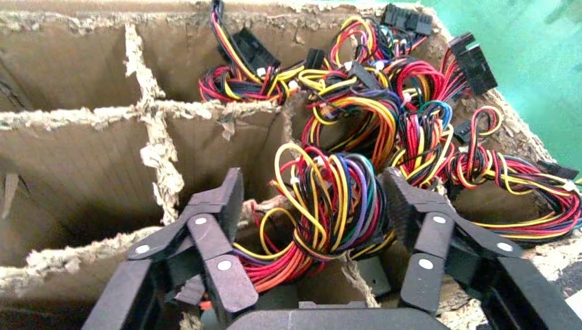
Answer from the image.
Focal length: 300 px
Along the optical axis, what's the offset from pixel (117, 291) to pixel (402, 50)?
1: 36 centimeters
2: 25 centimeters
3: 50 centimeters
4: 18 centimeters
4
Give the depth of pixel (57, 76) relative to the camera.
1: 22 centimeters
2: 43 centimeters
1
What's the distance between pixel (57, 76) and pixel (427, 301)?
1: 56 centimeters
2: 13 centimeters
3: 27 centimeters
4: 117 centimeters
3
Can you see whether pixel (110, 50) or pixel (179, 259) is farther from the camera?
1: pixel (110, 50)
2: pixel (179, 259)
1
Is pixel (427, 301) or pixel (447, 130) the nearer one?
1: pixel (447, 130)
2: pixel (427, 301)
2
